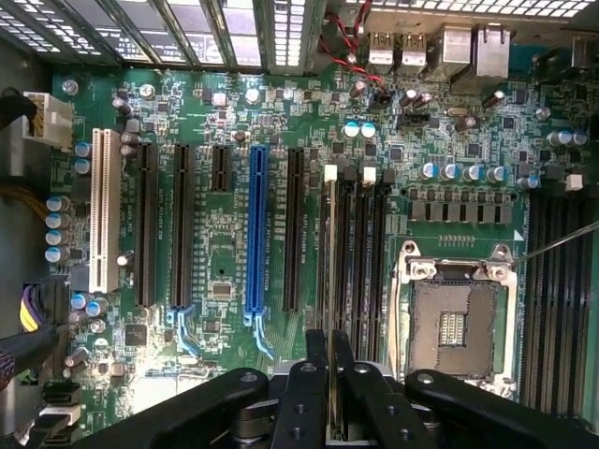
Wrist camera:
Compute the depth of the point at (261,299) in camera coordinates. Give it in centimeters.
Estimated at 20 centimeters.

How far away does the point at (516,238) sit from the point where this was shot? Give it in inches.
The point at (516,238) sits about 8 inches away.

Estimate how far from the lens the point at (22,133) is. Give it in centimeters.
It's roughly 18 centimeters from the lens.

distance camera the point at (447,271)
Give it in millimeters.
Roughly 213 millimeters from the viewpoint.

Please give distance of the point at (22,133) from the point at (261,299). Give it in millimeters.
Somewhere around 145 millimeters.

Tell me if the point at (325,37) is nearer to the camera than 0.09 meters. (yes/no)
No

